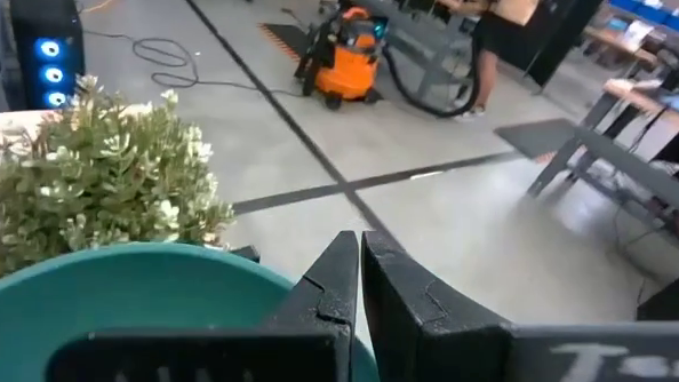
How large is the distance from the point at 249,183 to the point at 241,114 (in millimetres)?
667

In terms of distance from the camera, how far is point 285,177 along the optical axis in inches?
76.92

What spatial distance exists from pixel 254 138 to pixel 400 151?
96.3 cm

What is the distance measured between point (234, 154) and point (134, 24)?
184.4 centimetres

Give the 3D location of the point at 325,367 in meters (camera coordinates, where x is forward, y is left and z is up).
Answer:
(0.036, 0.001, -0.017)

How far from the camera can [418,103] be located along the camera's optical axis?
3059 mm

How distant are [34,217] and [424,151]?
249.7cm

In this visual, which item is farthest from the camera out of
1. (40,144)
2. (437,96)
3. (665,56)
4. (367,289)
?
(437,96)

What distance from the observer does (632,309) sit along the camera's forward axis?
191.9cm

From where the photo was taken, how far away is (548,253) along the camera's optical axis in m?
2.078

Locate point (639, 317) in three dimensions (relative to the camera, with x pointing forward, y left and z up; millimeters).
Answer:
(1898, -1507, -634)

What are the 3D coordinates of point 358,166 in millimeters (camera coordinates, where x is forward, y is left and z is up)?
(2227, -110, 145)

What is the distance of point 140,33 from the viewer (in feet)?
9.264

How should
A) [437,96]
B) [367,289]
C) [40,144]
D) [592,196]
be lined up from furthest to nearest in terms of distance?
[437,96]
[592,196]
[40,144]
[367,289]

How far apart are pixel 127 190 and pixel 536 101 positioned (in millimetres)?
4646

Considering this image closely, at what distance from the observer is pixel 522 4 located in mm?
2996

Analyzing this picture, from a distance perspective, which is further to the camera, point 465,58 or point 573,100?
point 573,100

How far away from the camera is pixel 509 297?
174.0 centimetres

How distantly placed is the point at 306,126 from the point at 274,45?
1.356m

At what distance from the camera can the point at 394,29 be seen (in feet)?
11.553

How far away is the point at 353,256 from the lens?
8.8 centimetres

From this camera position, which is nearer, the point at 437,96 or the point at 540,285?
the point at 540,285

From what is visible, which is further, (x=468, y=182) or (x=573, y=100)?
(x=573, y=100)
